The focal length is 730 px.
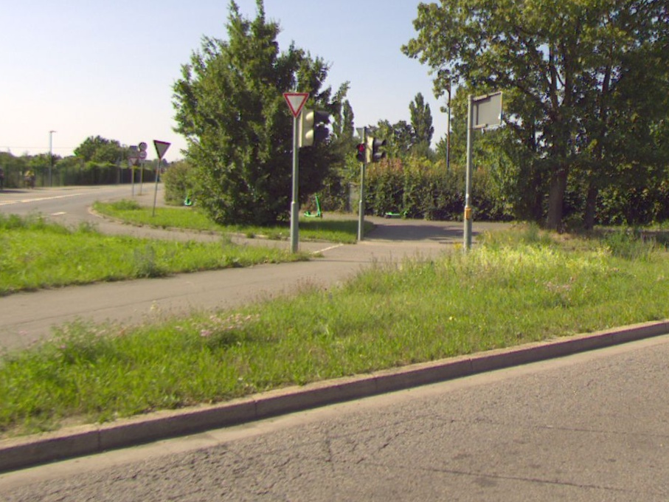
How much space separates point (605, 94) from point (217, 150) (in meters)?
13.0

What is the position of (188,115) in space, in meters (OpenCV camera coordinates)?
(-5.02, -4.56, 26.03)

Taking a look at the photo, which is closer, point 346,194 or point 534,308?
point 534,308

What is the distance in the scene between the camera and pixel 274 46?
26.0 m

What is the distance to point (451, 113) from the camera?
21981 millimetres

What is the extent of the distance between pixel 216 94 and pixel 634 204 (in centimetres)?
1670

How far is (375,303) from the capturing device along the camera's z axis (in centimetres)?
810

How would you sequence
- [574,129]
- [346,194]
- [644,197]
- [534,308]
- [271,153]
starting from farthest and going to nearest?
[346,194] → [644,197] → [271,153] → [574,129] → [534,308]

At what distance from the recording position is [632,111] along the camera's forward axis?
2150cm

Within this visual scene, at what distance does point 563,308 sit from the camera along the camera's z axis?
26.9 feet

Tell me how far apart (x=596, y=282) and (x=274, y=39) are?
720 inches

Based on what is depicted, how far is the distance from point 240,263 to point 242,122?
11783 mm

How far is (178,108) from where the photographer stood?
86.4 feet

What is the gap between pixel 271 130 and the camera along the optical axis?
23823mm

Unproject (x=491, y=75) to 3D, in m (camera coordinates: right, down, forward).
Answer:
(5.33, -5.72, 24.08)

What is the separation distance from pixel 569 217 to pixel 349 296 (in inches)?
659

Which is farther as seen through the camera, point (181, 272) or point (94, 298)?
point (181, 272)

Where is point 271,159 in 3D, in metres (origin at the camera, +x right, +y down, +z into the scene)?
(-1.97, -2.82, 23.78)

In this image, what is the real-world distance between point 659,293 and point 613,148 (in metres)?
13.4

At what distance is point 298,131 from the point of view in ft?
78.5

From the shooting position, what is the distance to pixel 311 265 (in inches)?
580

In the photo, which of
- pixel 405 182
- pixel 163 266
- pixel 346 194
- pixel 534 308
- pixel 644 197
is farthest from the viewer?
pixel 346 194

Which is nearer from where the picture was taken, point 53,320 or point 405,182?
point 53,320
